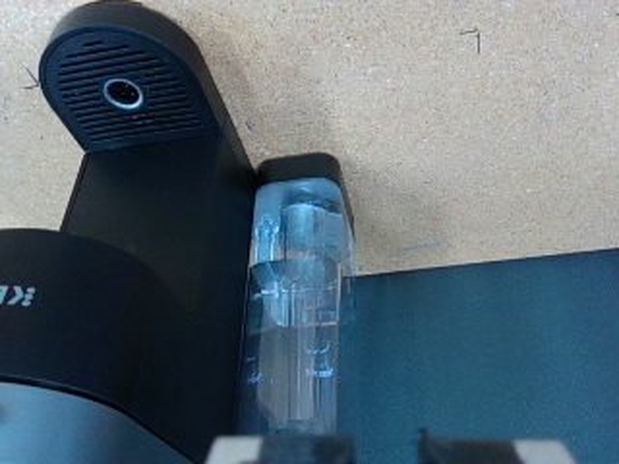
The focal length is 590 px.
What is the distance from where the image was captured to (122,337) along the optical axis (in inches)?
11.41

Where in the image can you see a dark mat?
(503,358)

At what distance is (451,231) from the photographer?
2.033 ft

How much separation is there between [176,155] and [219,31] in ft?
0.33

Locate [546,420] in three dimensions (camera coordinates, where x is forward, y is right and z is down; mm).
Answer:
(571, 218, 182)

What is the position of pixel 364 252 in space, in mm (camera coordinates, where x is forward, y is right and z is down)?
(653, 50, 24)

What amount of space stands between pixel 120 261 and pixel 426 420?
1.296ft

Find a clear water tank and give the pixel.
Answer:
[296, 310]

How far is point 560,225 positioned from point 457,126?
189mm

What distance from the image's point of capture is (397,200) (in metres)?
0.58

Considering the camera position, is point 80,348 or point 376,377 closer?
point 80,348

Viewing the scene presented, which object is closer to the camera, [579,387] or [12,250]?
[12,250]

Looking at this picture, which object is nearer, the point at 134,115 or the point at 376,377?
the point at 134,115

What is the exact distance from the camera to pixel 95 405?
264 mm

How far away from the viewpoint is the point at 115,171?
18.35 inches

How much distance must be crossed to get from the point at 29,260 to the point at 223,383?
0.16 meters

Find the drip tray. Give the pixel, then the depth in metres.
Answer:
(126, 93), 0.442 metres

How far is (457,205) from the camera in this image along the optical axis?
0.58 metres

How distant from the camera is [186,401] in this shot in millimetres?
340

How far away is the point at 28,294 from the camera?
0.27 meters
